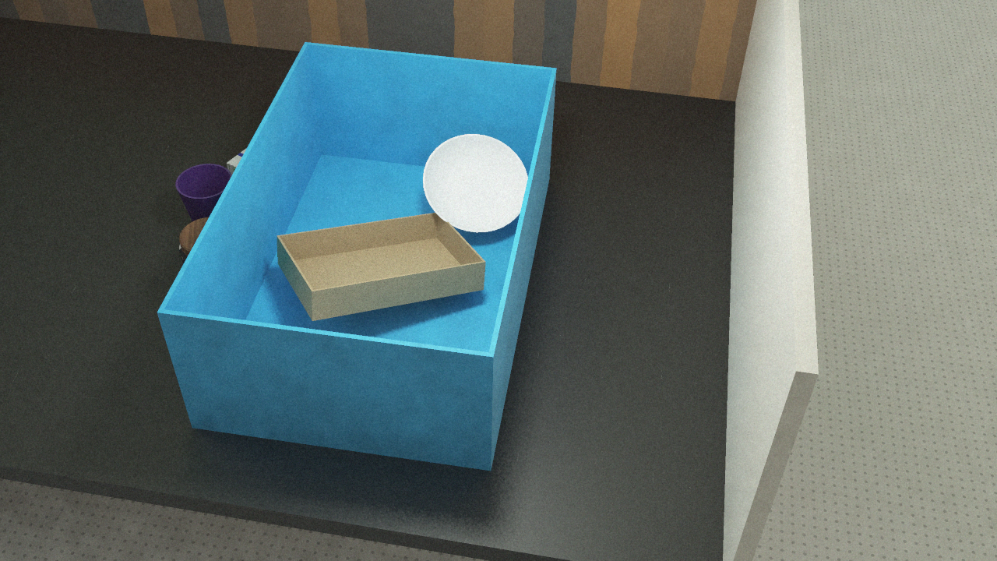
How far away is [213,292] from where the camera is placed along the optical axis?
1384mm

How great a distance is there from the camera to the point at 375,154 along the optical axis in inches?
70.15

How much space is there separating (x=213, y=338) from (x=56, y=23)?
3.811 feet

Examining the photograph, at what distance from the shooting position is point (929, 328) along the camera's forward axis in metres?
2.43

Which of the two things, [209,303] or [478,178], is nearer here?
[209,303]

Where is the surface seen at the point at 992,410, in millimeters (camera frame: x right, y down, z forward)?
(1066, 280, 2261)

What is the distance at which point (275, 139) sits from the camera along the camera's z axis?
1.55 m

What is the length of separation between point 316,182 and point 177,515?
2.484 ft

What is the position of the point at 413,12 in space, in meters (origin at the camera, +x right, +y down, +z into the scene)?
(-0.156, -0.494, 1.930)

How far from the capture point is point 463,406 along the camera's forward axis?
4.135ft

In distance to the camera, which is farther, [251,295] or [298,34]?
[298,34]

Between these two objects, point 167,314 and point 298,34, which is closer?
point 167,314

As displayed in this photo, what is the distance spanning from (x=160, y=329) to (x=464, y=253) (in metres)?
0.45

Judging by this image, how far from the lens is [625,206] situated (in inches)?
67.79

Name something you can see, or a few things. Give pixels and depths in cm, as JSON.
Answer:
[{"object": "tray", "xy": [378, 260], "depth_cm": 157.1}]

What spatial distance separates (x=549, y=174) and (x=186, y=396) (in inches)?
28.28

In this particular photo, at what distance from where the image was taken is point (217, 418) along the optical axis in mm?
1359

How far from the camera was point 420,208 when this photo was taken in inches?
67.09
